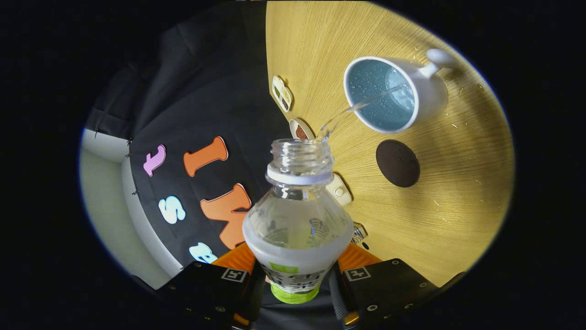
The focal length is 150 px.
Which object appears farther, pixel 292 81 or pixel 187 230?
pixel 187 230

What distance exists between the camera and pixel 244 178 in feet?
2.405

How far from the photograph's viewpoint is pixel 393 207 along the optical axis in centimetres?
30.2

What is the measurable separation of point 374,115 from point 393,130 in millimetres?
44

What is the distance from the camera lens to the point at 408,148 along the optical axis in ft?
0.669

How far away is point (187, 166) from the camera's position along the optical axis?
0.718 meters

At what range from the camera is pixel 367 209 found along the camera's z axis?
414mm

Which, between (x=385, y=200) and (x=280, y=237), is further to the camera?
(x=385, y=200)

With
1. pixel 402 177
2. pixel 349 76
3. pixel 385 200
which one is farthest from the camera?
pixel 385 200

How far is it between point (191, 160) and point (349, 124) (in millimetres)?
847

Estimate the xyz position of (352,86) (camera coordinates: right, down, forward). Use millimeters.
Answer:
(60, -105, 131)

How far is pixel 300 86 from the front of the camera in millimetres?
394

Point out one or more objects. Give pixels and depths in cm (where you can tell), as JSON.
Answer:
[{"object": "coaster", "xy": [397, 163], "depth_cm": 24.2}, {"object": "cup", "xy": [397, 94], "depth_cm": 14.2}, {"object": "bottle", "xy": [297, 220]}, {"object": "wooden table", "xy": [457, 184]}]

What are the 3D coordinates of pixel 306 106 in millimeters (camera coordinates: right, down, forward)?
(31, -233, 430)

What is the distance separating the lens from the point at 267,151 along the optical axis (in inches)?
29.74

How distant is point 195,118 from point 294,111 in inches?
27.33

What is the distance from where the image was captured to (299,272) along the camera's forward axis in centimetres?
7.1

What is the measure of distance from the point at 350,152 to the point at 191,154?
84.5 centimetres
